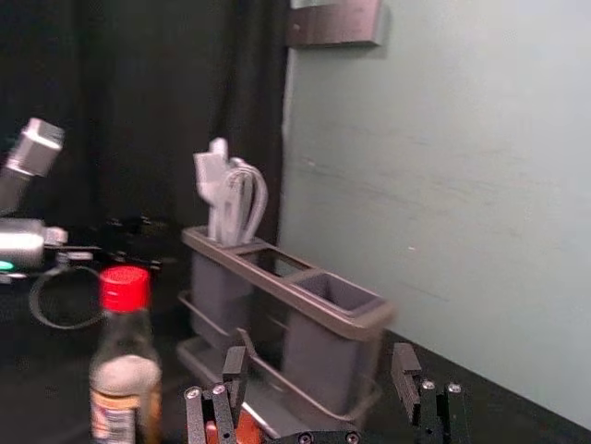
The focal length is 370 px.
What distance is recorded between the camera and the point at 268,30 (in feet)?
3.045

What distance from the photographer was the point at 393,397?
0.422 metres

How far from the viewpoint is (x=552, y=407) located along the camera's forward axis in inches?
27.42

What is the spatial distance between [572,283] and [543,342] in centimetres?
13.1

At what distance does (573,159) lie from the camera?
0.625 m

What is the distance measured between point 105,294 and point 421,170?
70.9 centimetres

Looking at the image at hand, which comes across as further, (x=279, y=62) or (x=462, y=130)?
(x=279, y=62)

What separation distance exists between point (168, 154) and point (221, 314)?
64.0 centimetres

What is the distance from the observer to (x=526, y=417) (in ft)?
1.349

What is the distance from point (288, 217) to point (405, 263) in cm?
37.6

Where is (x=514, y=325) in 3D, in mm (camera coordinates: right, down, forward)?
(440, 205, 721)

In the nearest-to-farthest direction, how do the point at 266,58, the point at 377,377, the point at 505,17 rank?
the point at 377,377 < the point at 505,17 < the point at 266,58

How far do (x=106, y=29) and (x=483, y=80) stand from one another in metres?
0.767

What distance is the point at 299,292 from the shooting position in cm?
29.0

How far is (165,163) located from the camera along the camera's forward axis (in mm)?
920

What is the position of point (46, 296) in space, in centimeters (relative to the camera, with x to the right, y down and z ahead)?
(-36.2, 10.7, 52.5)

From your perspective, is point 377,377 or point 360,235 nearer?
point 377,377

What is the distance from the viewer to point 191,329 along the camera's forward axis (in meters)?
0.497

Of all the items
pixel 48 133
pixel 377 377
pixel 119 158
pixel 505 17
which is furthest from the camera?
pixel 119 158

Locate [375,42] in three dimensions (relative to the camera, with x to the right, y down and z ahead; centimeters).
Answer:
(18.1, -40.5, 81.1)

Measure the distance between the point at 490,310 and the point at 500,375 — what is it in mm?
139

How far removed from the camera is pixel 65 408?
0.348m

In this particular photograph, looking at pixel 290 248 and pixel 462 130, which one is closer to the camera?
pixel 462 130
